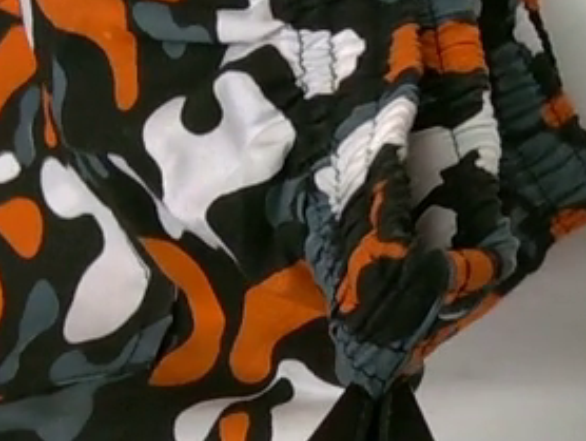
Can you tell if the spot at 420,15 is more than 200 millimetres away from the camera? Nope.
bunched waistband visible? Yep.
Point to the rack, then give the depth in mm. Not visible.
